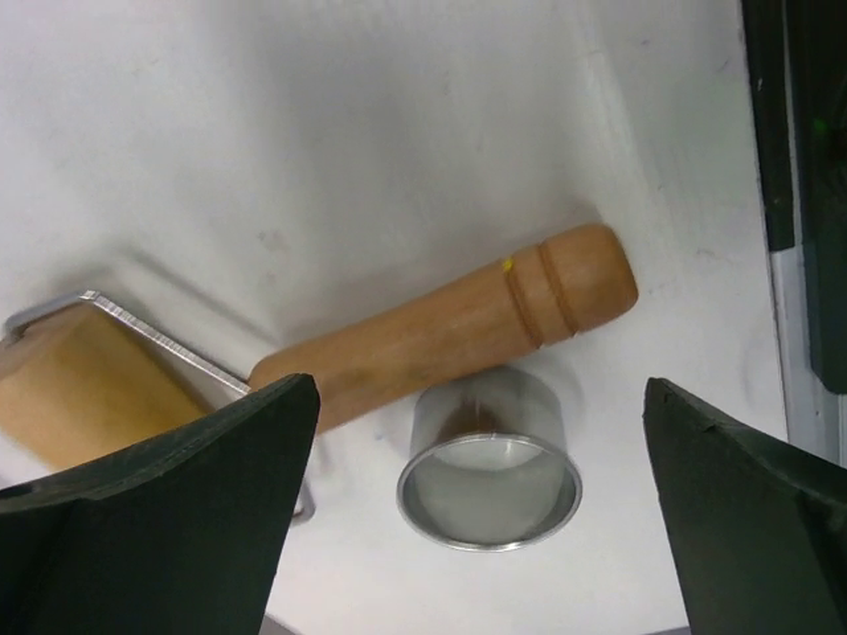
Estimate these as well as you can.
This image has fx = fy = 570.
If the items were listed from top to bottom as they appear in the image, would the wooden roller come before the wooden handle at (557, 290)?
No
If someone pokes the left side of the wooden roller from the camera's perspective, does it slide closer or farther with respect to the wooden handle?
Closer
If the wooden roller and the wooden handle were packed into a tray keeping their left-to-right order from the photo, which end would the wooden roller go in, left or right?
Left
